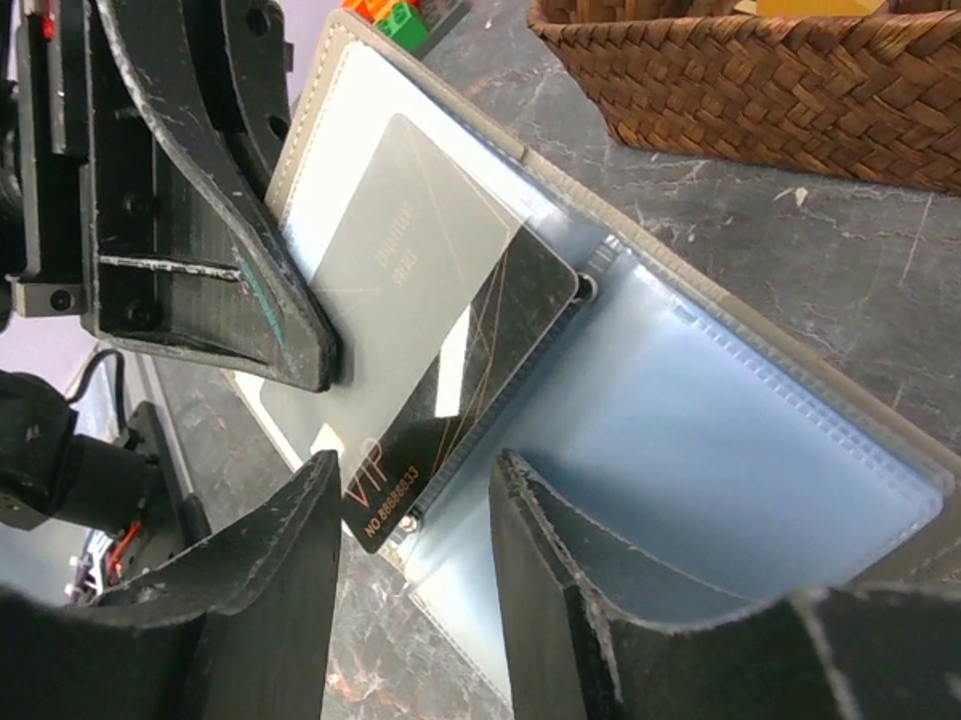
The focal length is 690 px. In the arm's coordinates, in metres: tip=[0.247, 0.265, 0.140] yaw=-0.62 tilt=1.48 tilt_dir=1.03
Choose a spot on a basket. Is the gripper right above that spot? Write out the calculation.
Basket: pixel (937, 101)
Going straight down, the gripper lands at: (415, 462)
Offset right in the image ≈ 0.120 m
Offset up in the image ≈ 0.099 m
Image right, in the arm's axes = (cos(yaw), sin(yaw)) = (cos(-0.62), sin(-0.62)) = (0.814, -0.581)
Image up, in the arm's axes = (-sin(yaw), cos(yaw)) = (0.581, 0.814)
Move = offset right × image right + offset up × image up = 0.120 × (0.814, -0.581) + 0.099 × (0.581, 0.814) = (0.155, 0.011) m
Target = tip + move = (0.247, 0.265) + (0.155, 0.011) = (0.402, 0.276) m
Distance to move = √(0.155² + 0.011²) = 0.155 m
Lined up (within 0.02 m)? 0.155 ≥ 0.02, so no
